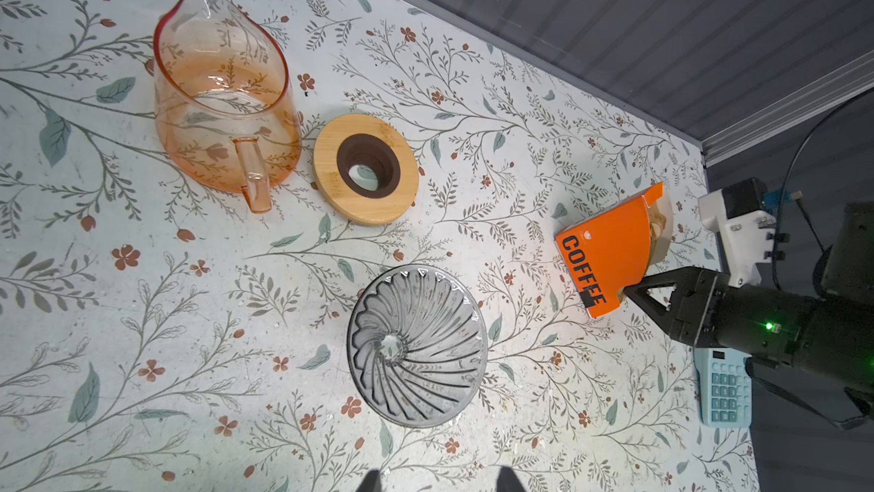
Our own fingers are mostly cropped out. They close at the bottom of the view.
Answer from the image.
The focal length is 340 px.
Could you tell me how far to the left or right the orange box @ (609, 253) is from the fingers? Use a full sentence.
=> Centering the tool tip on the orange box calls for a sideways translation of 20.2cm to the right.
How far does the arm still need to advance before the fingertips are even with the orange box? Use a full sentence.
=> The fingertips would come level with the orange box after a forward move of 30.7cm.
